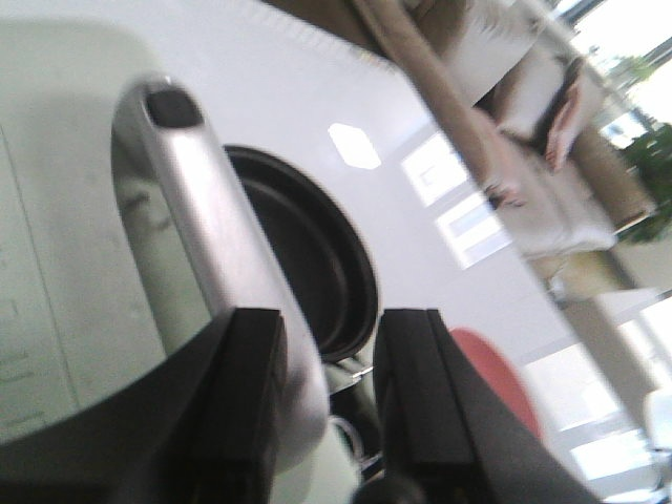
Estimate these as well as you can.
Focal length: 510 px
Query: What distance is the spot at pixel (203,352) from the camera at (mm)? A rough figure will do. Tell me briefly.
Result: It's roughly 95 millimeters from the lens.
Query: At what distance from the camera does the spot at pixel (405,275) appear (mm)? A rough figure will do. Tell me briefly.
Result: About 599 millimeters from the camera.
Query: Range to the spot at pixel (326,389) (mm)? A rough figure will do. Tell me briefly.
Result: Its depth is about 179 millimeters.
